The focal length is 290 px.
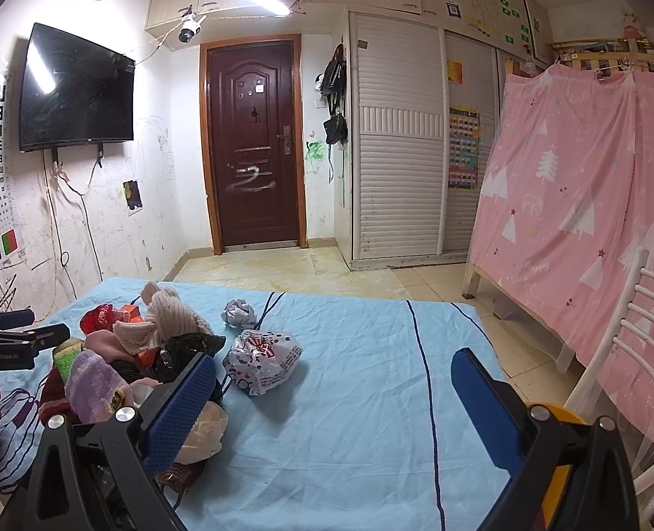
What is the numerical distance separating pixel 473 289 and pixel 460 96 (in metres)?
1.51

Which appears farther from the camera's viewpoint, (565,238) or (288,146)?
(288,146)

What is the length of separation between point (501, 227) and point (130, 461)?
66.89 inches

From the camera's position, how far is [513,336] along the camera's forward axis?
4.297ft

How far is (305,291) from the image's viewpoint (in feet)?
6.26

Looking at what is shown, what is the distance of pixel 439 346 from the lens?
9.83 inches

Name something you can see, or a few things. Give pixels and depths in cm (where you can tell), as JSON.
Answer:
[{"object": "pink curtain", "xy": [583, 182]}, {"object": "purple sock", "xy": [94, 385]}, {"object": "white chair", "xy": [613, 323]}, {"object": "crumpled printed plastic bag", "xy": [262, 360], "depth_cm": 19.7}, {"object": "paper ball", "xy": [239, 314], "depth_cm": 27.5}]

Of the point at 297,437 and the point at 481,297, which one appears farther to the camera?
the point at 481,297

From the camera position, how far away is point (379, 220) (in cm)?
206.3

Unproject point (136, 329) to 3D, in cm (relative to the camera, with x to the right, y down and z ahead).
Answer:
(-15.7, 5.1, 19.1)

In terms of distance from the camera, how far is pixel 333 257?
7.994ft

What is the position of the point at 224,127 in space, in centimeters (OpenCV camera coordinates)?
(-90.4, -122.6, 218.9)

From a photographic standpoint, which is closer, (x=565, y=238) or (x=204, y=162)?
(x=565, y=238)

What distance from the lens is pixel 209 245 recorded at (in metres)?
2.57

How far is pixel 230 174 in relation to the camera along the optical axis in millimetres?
2365

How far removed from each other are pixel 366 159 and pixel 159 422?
199.4cm

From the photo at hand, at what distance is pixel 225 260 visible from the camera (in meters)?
2.44

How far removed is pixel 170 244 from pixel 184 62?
1.66 metres
